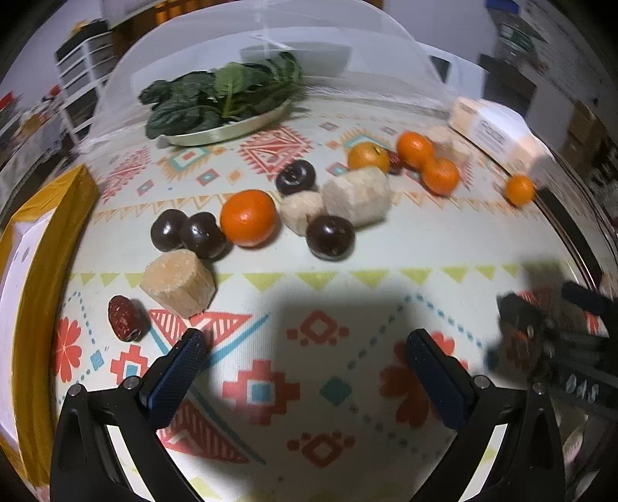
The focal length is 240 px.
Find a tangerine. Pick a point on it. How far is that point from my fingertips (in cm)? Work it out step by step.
Where the fingertips would meet: at (306, 323), depth ~ 13.1 cm
Tangerine: at (247, 218), depth ~ 12.5 cm
Forward = object depth - fingertip depth = 12.5 - 13.1 = -0.6 cm
Right of the fingertips ~ -3.2 cm
Down from the fingertips ~ -5.8 cm
Straight-line distance = sqrt(forward**2 + right**2 + down**2) = sqrt((-0.6)**2 + (-3.2)**2 + (-5.8)**2) = 6.7 cm
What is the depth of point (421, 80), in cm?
25.1
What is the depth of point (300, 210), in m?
0.137
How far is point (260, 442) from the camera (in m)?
0.086
